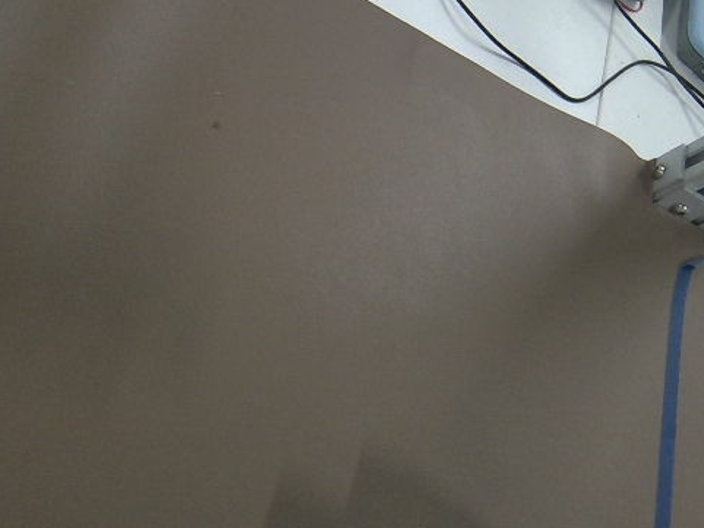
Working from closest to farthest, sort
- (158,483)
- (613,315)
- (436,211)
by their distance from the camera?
(158,483), (436,211), (613,315)

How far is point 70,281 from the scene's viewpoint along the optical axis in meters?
0.26

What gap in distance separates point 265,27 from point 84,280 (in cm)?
15.9

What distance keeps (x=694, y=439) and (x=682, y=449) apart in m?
0.01

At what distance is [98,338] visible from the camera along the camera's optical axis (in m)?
0.26

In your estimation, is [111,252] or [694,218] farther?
[694,218]

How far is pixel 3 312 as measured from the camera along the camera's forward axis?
0.811ft

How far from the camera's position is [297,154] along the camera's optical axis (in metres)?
0.32

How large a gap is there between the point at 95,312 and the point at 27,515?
7.6 centimetres

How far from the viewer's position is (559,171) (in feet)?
1.29

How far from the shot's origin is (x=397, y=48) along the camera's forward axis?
0.37m

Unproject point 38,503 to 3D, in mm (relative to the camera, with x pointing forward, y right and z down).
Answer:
(231, -108, 83)

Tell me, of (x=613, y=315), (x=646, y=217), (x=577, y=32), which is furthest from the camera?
(x=577, y=32)

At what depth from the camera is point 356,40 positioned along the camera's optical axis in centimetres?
36.3

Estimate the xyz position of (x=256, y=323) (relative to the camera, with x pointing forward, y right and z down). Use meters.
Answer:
(0.287, -0.040, 0.025)

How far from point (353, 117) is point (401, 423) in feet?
0.50

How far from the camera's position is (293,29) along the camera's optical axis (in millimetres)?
348

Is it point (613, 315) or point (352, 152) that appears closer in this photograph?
point (352, 152)

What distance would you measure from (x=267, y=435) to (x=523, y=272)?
0.16m

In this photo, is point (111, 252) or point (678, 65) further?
point (678, 65)

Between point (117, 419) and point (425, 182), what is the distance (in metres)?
0.19

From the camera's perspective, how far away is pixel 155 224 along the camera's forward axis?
28.3 cm

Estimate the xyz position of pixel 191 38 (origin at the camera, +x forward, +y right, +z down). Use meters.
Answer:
(0.320, -0.076, -0.106)
